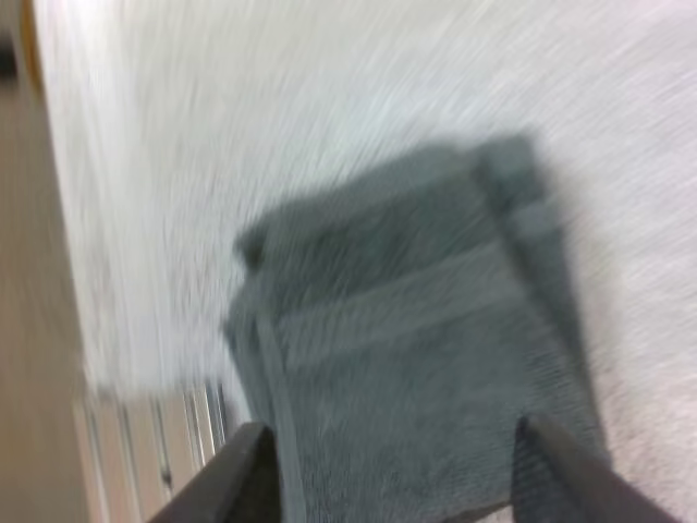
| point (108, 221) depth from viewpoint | 324 millimeters. |
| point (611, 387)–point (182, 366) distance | 207 millimeters. |
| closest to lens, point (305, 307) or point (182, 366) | Point (305, 307). |
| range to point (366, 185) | 287 millimeters. |
